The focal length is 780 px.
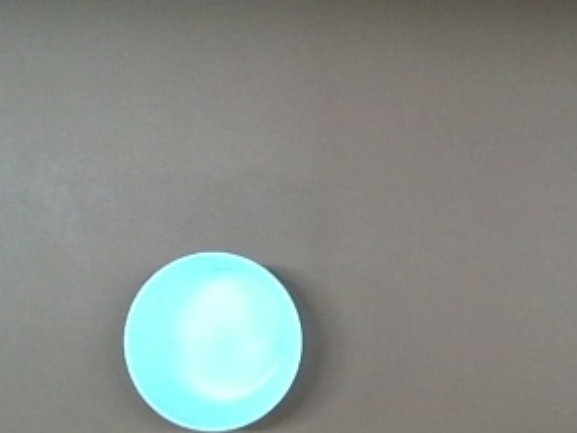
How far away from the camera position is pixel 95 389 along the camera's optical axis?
22.37 inches

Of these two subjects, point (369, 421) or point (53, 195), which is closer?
point (369, 421)

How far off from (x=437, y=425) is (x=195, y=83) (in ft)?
0.997

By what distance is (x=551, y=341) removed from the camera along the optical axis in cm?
53.4

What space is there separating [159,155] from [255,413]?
200mm

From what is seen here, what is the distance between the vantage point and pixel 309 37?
57.5 centimetres

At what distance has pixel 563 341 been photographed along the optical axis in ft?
1.749

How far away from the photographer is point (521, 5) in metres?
0.559

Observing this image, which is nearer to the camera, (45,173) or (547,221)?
(547,221)

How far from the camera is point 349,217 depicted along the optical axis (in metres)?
0.559

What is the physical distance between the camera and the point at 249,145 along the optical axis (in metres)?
0.572

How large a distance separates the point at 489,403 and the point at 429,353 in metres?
0.055

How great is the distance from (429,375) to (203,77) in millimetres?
272

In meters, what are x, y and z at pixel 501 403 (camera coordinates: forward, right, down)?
(0.534, 0.151, 0.132)

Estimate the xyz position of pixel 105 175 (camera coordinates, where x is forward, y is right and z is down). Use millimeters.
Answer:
(582, -134, -30)

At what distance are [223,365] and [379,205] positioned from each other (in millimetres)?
160

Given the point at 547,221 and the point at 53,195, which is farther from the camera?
the point at 53,195

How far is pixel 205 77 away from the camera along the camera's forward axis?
1.905 ft

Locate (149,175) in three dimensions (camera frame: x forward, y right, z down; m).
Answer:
(0.579, -0.101, -0.030)

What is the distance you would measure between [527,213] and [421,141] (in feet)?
0.302

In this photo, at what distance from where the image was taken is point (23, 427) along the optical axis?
57.1cm
